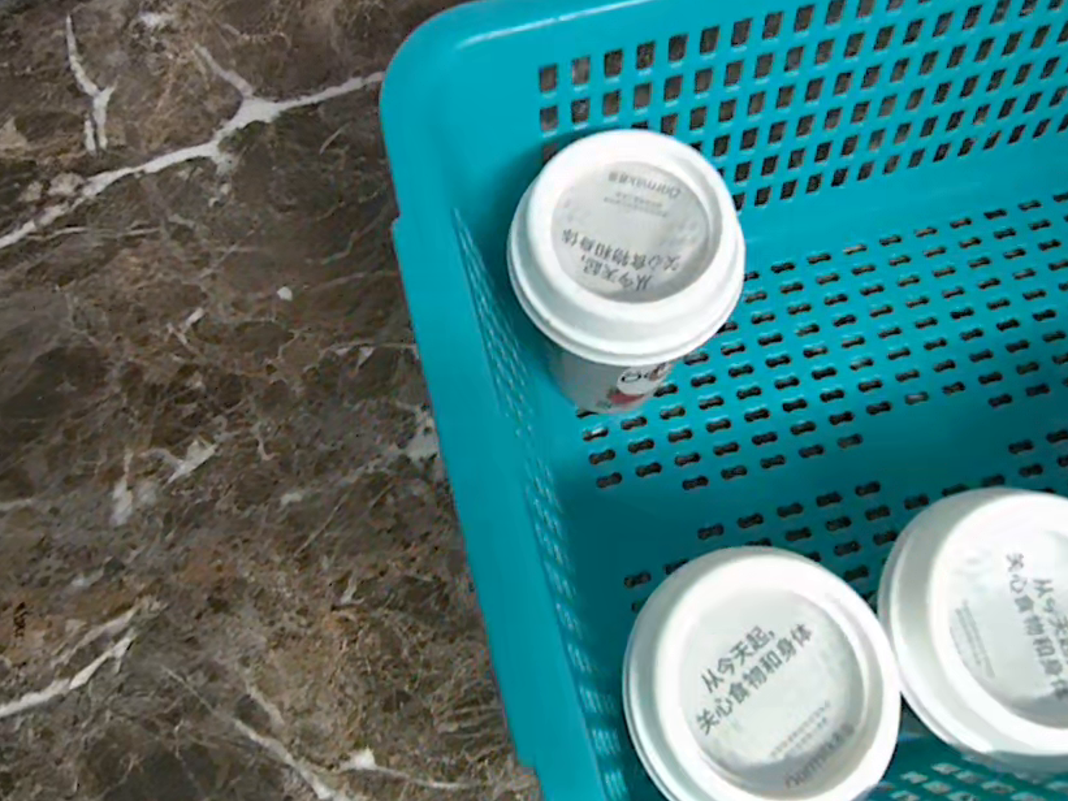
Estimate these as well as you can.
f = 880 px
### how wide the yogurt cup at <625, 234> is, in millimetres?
The yogurt cup at <625, 234>: about 68 millimetres.

